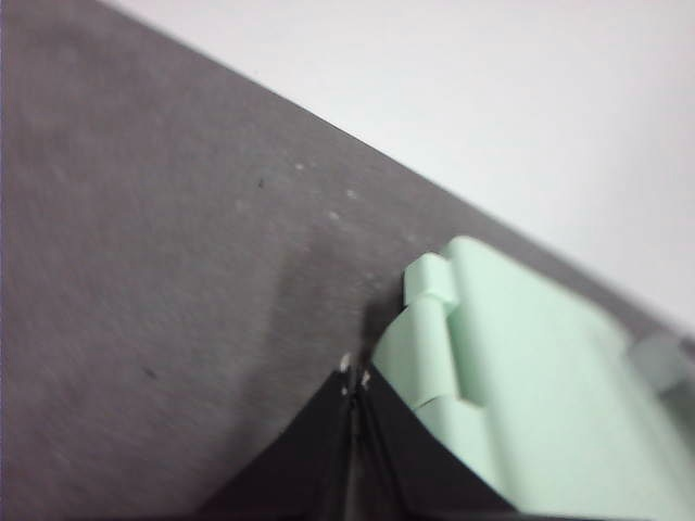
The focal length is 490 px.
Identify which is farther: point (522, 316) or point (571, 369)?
point (522, 316)

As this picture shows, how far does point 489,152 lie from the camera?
727 mm

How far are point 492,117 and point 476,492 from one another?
0.696 metres

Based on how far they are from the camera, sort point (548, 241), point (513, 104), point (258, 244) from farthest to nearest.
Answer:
1. point (548, 241)
2. point (513, 104)
3. point (258, 244)

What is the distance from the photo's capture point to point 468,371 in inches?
9.73

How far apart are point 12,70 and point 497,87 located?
557 millimetres

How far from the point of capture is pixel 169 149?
16.36 inches

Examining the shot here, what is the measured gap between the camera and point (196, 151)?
17.16 inches

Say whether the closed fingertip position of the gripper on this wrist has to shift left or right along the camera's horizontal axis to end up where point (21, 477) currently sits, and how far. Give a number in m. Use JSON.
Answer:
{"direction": "left", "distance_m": 0.127}

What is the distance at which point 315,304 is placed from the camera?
35.9cm

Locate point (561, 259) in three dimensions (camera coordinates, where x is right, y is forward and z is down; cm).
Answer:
(32.1, 77.1, -0.2)

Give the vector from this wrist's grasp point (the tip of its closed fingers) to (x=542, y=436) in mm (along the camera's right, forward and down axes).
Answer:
(80, 93, 47)

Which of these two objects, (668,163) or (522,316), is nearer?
(522,316)

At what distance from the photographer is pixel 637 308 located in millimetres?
784

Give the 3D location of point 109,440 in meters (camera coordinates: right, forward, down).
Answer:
(-0.106, 0.212, 0.077)

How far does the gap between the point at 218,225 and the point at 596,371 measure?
0.897ft

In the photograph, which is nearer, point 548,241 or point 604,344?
point 604,344

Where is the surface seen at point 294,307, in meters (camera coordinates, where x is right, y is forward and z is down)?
(-0.042, 0.343, 0.033)

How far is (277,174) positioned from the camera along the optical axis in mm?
487

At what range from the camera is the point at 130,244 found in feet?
1.004

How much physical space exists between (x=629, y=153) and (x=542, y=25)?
0.230 meters

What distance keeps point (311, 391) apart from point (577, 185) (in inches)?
24.09

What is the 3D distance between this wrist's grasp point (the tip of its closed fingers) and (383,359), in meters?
0.172

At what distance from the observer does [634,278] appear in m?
0.825

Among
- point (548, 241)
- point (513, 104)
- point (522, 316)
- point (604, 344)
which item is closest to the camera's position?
point (522, 316)

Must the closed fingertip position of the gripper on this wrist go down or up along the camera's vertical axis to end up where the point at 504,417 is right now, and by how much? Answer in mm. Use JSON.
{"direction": "down", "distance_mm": 39}

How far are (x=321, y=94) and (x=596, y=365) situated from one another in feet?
1.722
